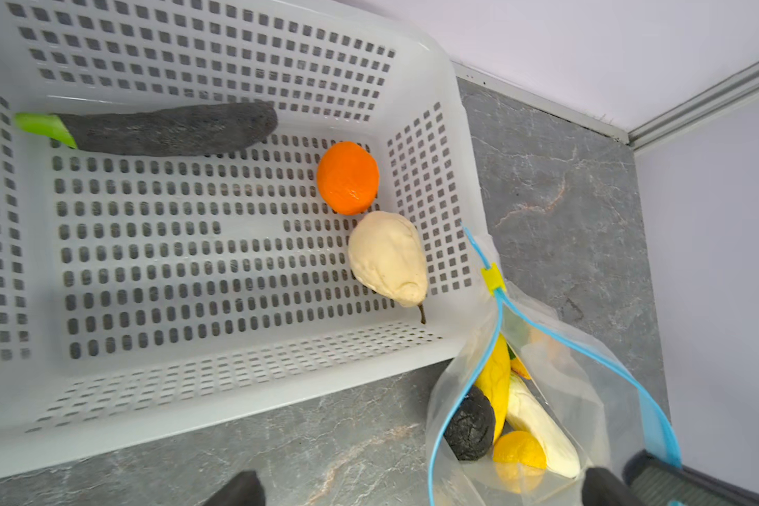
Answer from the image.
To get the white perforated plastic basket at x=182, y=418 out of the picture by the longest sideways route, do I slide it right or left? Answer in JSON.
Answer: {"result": "right"}
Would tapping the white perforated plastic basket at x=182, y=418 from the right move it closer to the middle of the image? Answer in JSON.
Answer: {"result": "no"}
